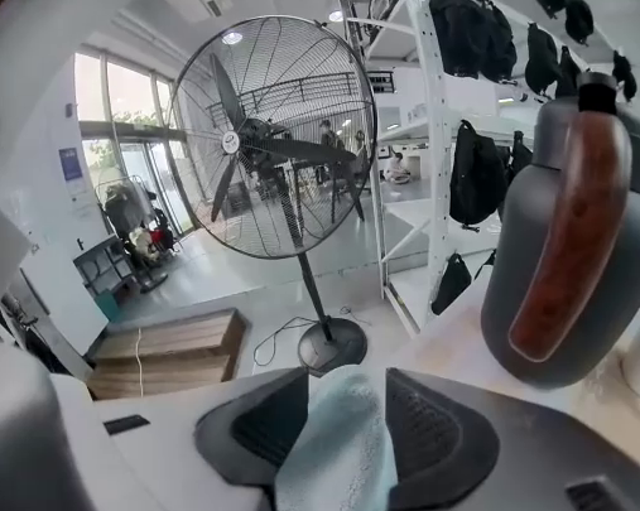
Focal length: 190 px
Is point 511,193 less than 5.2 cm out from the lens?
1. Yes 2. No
2.
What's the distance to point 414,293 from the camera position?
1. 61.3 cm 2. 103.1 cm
2.
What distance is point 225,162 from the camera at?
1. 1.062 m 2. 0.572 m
2.
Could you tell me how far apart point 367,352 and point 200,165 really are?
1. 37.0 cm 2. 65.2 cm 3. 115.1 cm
3.
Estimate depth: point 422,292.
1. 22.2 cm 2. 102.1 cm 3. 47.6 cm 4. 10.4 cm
2.
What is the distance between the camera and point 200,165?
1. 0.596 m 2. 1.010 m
1.
